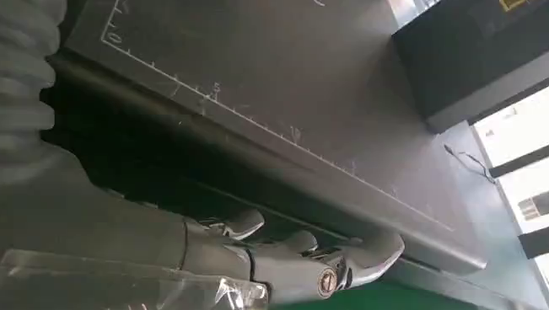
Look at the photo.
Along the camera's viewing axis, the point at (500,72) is 0.324 metres out.
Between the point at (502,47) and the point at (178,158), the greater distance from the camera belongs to the point at (502,47).
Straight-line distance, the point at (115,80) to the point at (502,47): 0.347 metres.
